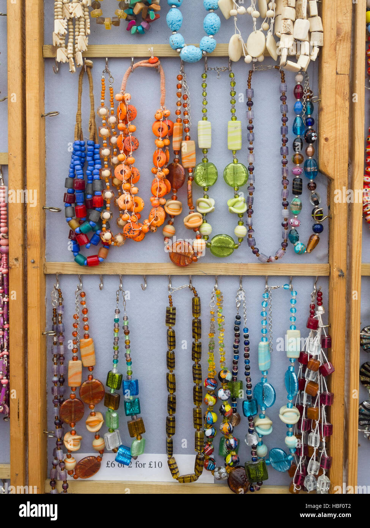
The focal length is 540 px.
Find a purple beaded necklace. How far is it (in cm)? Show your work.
Position in the image: (283, 170)
Opposite edges: (267, 66), (267, 261)
Size in the image = 261 - 66 = 195 px
True size ≈ 22.0 cm
Depth = focal length * true size / size in the image = 540 * 22.0 / 195 = 60.9 cm
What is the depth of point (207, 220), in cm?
62.6
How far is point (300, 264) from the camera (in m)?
0.615
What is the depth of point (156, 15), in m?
0.597
